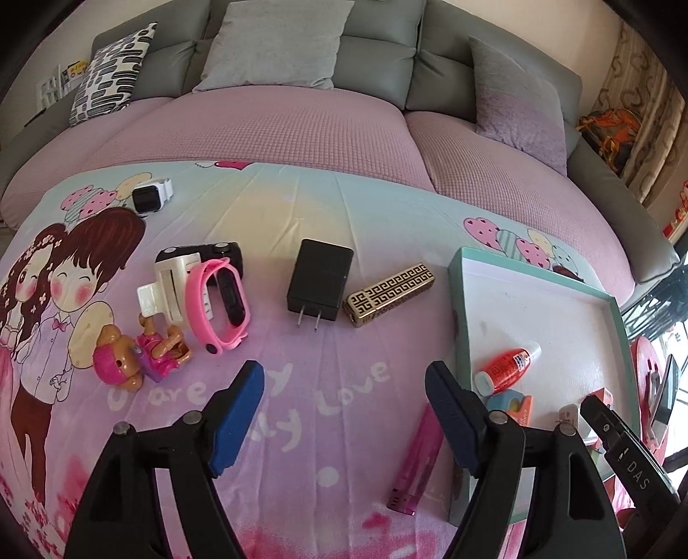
Would the test x < width / 2 evaluate to true for the white smartwatch?
yes

Would a block dropped immediately to the image-left of the gold patterned bar crowd the space between the gold patterned bar and the pink watch?
yes

True or false: from the camera, it is false that the pink watch is right of the gold patterned bar?
true

Does a leftward nudge carry the white smartwatch away from the centre or toward the centre of the image?
away from the centre

